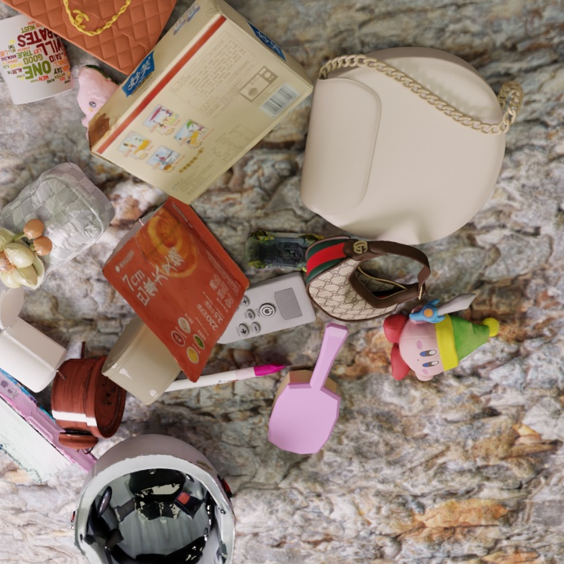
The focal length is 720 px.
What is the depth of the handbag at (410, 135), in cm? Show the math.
Edge pixels: (304, 147), (505, 147)
Actual size: about 22.3 cm
Size in the image = 505 - 304 = 201 px
Distance = focal length * actual size / size in the image = 720 * 22.3 / 201 = 79.9 cm
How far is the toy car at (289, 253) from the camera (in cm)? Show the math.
Edge pixels: (249, 235), (320, 240)
Actual size: about 9.0 cm
Size in the image = sqrt((320 - 249)^2 + (240 - 235)^2) = 71 px
Distance = focal length * actual size / size in the image = 720 * 9.0 / 71 = 91.3 cm
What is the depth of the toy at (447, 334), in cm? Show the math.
Edge pixels: (390, 360), (498, 321)
Actual size: about 14.9 cm
Size in the image = sqrt((498 - 390)^2 + (360 - 321)^2) = 115 px
Distance = focal length * actual size / size in the image = 720 * 14.9 / 115 = 93.3 cm
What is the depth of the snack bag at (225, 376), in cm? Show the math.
Edge pixels: (167, 387), (286, 366)
Actual size: about 17.1 cm
Size in the image = sqrt((286 - 167)^2 + (387 - 366)^2) = 121 px
Distance = focal length * actual size / size in the image = 720 * 17.1 / 121 = 101.8 cm
